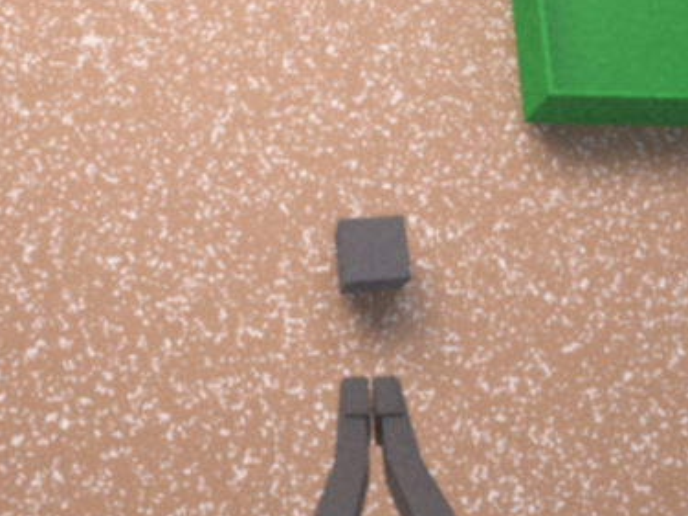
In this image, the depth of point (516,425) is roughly twenty-six centimetres.
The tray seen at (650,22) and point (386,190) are nineteen centimetres apart.
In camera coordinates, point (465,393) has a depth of twenty-six centimetres.
